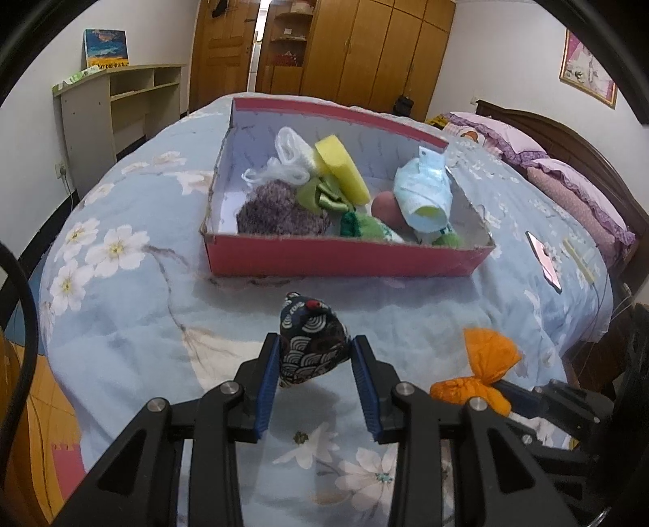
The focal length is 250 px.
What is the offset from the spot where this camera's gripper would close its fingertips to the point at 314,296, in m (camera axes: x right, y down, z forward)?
(0.000, -0.020, 0.062)

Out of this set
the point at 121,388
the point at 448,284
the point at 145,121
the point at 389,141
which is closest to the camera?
the point at 121,388

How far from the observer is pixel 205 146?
32.0 centimetres

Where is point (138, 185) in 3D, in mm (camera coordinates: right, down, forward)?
(-206, -108, 224)

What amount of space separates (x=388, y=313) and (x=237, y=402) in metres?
0.15

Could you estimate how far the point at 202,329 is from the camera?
15.3cm

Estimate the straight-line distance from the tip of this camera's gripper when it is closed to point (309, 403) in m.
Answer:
0.05

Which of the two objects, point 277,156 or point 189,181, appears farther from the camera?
point 277,156

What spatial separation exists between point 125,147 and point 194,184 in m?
1.96

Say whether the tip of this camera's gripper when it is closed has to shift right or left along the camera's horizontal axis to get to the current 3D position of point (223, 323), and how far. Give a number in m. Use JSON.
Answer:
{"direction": "left", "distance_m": 0.062}

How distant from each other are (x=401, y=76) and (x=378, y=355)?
10.554 ft

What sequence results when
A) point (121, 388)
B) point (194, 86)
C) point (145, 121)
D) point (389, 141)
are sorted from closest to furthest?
point (121, 388), point (389, 141), point (145, 121), point (194, 86)

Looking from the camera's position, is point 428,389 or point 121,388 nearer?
point 121,388

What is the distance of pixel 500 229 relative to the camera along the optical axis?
1.114 feet

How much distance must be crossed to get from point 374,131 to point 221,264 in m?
0.23

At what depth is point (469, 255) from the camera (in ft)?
0.68

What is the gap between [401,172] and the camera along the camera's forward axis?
0.24m

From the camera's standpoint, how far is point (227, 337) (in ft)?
0.51

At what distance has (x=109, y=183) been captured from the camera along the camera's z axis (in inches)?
9.09

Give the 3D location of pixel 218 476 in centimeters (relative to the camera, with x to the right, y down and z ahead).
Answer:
(-2.3, 4.7, 4.2)

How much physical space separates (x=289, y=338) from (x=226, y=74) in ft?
10.98

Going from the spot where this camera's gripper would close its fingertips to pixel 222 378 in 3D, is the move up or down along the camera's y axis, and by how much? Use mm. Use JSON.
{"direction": "down", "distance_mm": 28}

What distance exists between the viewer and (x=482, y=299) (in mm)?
230

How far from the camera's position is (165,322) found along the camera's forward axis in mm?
146

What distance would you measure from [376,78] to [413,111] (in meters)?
0.64

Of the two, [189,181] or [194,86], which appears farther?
[194,86]

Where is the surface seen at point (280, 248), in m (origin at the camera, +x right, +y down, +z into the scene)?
(-0.022, -0.019, 0.165)
